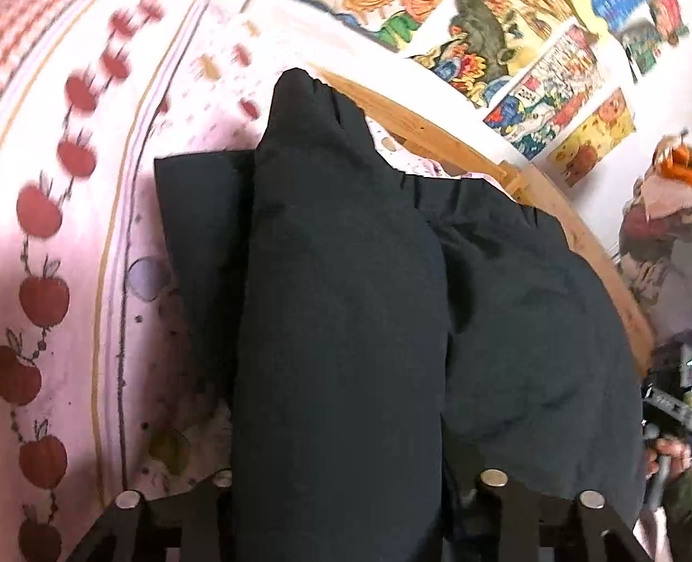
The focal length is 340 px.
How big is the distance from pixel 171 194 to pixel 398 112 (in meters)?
0.529

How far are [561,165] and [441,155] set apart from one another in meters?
0.528

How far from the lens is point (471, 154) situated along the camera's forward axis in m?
0.671

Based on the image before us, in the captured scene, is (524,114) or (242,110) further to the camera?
(524,114)

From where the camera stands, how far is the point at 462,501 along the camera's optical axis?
67 millimetres

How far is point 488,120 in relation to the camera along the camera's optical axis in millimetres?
686

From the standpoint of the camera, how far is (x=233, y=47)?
0.179 m

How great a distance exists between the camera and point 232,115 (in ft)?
0.575

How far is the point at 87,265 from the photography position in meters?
0.087

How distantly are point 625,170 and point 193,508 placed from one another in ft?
5.073

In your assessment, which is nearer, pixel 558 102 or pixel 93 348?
pixel 93 348

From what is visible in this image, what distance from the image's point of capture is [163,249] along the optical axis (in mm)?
116

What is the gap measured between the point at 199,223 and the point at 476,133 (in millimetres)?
760

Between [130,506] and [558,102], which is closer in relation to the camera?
[130,506]

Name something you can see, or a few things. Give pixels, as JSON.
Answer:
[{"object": "large dark navy garment", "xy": [354, 330]}]

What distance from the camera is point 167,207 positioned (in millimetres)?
113

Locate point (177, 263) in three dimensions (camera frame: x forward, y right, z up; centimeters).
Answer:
(11.1, -5.9, 0.8)

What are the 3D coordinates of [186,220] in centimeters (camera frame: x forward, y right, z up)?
(11.6, -5.8, 2.4)
